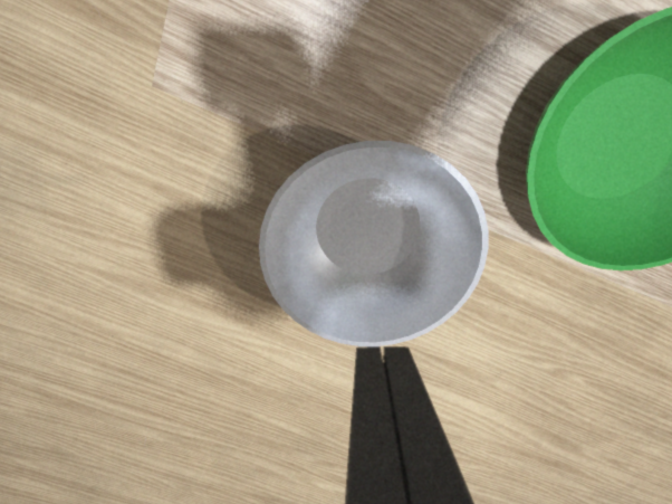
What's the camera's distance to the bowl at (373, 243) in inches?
9.7 inches

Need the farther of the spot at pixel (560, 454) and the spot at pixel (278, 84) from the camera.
the spot at pixel (560, 454)

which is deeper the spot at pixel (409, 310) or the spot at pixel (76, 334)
the spot at pixel (76, 334)

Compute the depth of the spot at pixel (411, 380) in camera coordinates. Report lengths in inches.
3.4 inches

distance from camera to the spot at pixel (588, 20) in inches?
7.8 inches

